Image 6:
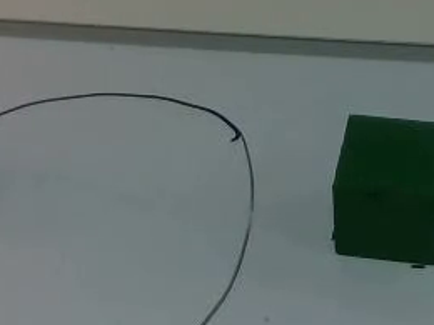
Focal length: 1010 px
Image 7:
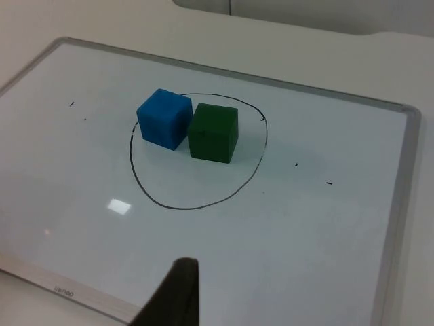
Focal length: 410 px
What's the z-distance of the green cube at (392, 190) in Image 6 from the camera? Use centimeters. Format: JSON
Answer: {"answer_cm": 44.0}
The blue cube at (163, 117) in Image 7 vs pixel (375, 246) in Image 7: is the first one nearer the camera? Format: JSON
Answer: {"answer": false}
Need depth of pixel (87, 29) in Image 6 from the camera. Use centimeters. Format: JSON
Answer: {"answer_cm": 64.0}
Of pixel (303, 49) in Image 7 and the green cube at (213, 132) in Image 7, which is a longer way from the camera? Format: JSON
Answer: {"answer": "pixel (303, 49) in Image 7"}
